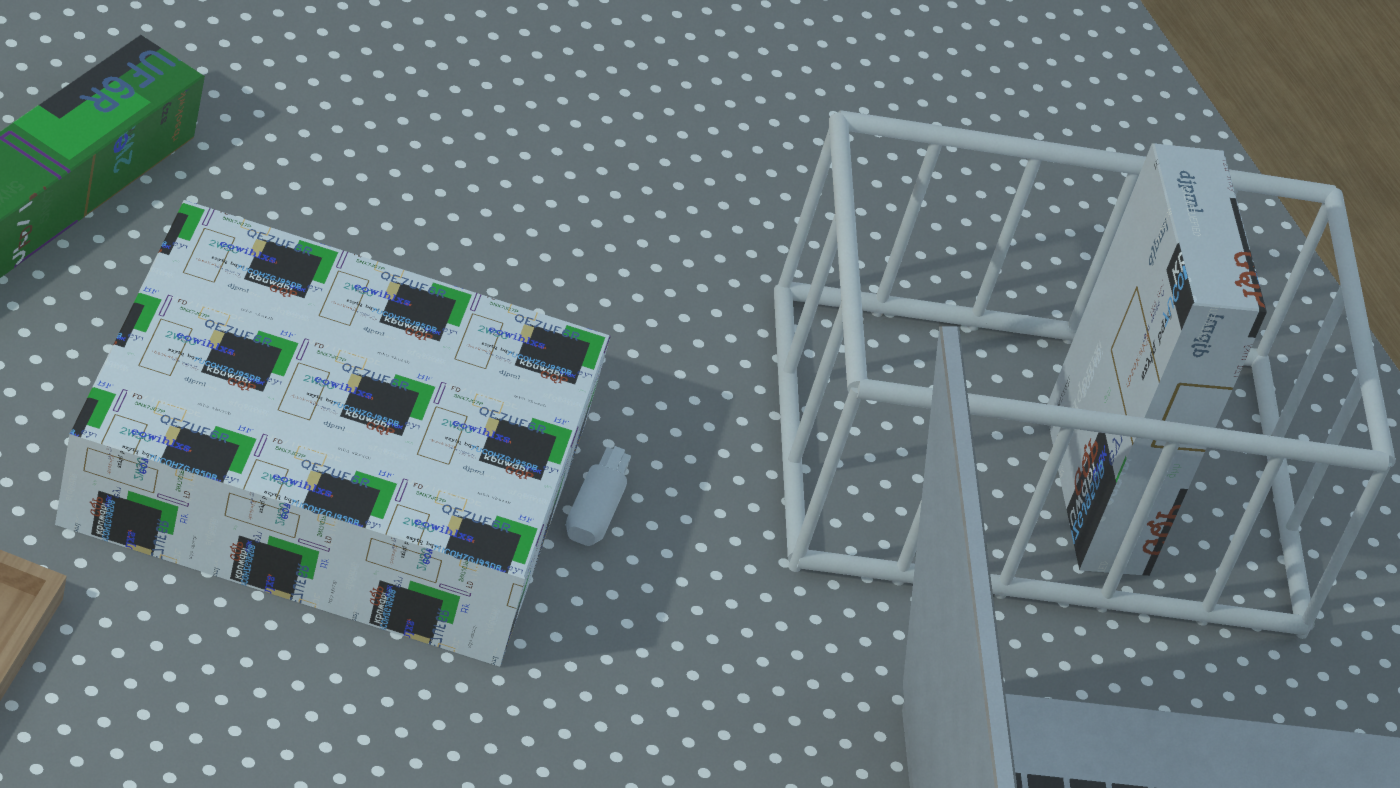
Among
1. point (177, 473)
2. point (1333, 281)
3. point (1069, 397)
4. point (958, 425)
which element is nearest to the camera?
point (958, 425)

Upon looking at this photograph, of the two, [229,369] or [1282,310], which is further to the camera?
[1282,310]

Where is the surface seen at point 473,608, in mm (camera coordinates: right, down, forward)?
(-96, 91, 1714)

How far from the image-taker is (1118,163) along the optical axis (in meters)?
1.875

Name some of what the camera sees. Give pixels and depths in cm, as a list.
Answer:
- box (1156, 348): 177.4 cm

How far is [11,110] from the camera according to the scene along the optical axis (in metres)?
1.911

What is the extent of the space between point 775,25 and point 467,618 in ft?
1.570

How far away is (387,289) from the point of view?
5.896 ft

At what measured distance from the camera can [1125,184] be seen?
188.7 cm

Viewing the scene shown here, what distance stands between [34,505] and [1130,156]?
52.7 cm

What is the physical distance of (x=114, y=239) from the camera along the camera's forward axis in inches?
73.45

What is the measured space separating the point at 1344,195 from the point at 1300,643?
5.555 ft

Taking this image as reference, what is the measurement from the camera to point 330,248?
180.7 cm

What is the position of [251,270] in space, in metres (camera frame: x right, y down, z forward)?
(-0.197, -0.054, 1.787)

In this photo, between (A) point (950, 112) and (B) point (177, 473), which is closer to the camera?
(B) point (177, 473)

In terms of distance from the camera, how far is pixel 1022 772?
1.743 meters

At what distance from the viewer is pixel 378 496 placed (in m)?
1.709

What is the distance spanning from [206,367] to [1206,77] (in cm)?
196.2
